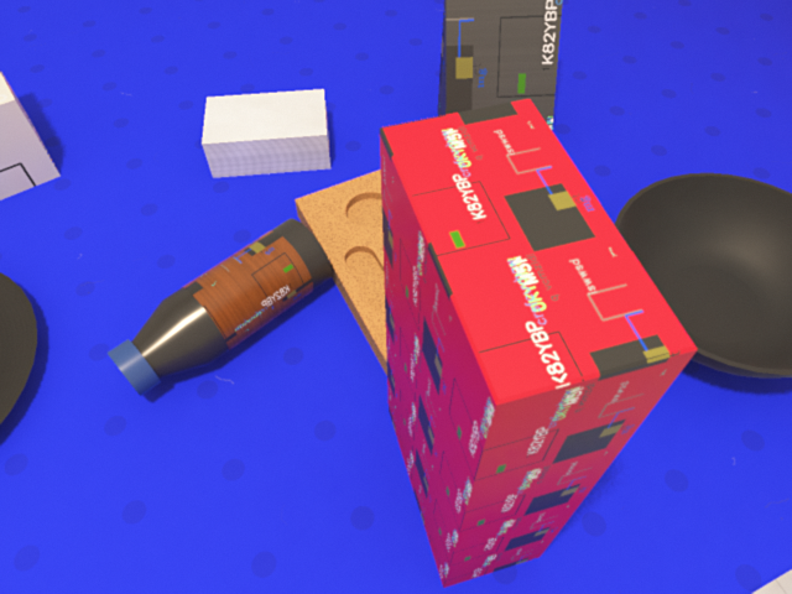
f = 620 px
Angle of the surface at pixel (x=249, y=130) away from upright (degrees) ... 90
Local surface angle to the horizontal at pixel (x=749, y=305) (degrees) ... 0
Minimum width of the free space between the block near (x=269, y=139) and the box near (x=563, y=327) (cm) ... 20
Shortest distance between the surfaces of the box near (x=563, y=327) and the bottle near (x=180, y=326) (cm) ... 9
